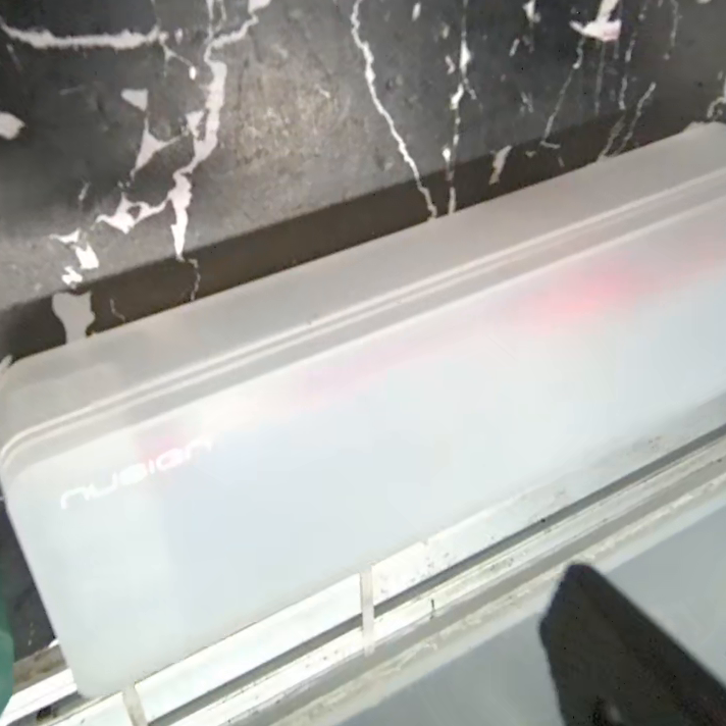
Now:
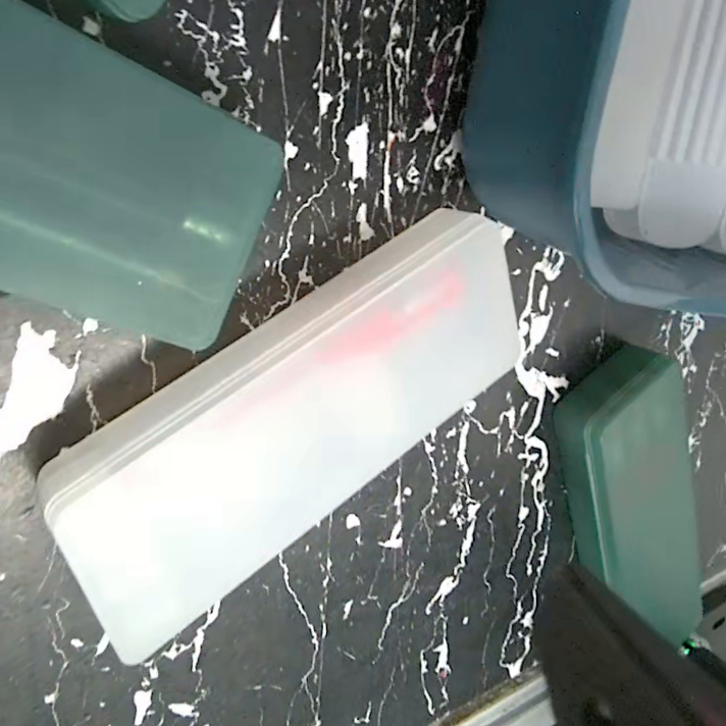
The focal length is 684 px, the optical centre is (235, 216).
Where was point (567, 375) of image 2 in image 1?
out of view
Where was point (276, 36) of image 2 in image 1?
out of view
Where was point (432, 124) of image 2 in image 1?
out of view
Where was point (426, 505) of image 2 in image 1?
out of view
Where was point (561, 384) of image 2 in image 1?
out of view
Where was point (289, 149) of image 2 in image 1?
out of view
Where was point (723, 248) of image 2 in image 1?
out of view
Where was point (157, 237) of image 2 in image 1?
out of view
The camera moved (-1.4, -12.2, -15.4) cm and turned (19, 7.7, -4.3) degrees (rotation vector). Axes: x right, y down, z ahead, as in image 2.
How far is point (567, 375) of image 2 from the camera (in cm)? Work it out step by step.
In image 1: out of view, so can't triangulate
Depth by eye ≈ 35.3 cm
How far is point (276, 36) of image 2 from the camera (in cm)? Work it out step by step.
In image 1: out of view, so can't triangulate
Depth by eye ≈ 23.8 cm
